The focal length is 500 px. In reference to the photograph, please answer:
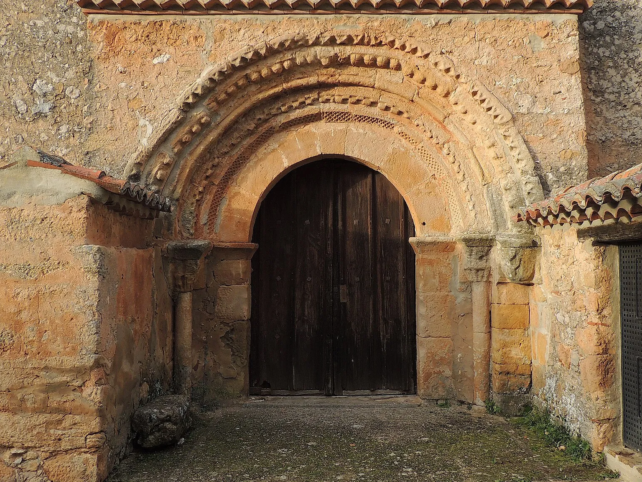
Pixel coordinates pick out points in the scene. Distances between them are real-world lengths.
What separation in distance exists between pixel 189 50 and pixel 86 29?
37.3 inches

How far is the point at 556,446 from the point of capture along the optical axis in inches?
140

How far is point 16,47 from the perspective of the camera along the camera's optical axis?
439 centimetres

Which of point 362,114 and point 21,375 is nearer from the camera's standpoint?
point 21,375

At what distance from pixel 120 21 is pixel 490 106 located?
3.27 metres

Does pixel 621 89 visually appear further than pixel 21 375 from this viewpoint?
Yes

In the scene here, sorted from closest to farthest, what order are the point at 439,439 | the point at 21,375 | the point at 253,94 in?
the point at 21,375 < the point at 439,439 < the point at 253,94

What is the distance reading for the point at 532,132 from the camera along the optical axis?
4.21 metres

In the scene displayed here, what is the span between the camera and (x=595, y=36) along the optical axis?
4.65 meters

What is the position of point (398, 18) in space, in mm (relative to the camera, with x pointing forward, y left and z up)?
(4301, -675, 1929)

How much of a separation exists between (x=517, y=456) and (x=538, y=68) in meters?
3.13

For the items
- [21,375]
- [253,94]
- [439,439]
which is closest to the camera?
[21,375]

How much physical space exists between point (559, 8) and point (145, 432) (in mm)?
4719

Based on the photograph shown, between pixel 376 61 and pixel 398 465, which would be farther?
pixel 376 61

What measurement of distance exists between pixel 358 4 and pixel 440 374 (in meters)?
3.35

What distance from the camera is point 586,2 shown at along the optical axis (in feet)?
13.6

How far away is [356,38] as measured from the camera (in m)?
4.31

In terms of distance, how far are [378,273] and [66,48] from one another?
3.51 meters

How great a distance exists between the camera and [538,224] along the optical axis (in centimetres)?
396

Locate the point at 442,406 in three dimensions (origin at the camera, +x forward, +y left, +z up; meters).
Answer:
(4.49, -1.11, -1.51)

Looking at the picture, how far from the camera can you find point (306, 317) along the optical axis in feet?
16.4

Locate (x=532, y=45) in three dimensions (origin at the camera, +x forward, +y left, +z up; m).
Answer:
(4.27, -1.83, 1.69)

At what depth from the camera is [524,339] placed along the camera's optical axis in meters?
4.25
